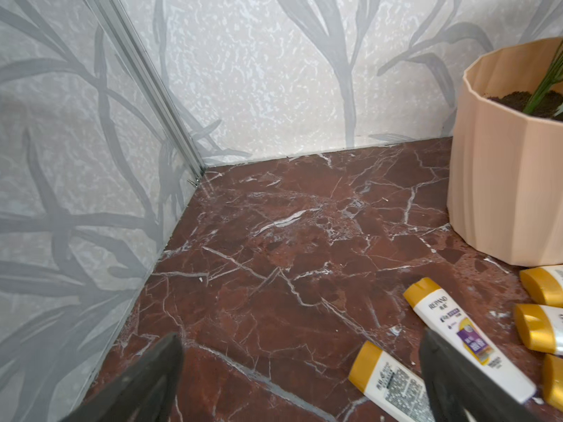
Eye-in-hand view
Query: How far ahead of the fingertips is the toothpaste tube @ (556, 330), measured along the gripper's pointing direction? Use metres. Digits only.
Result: 0.089
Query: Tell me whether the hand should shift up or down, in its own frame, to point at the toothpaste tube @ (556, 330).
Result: down
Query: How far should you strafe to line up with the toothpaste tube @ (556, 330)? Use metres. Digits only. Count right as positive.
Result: +0.243
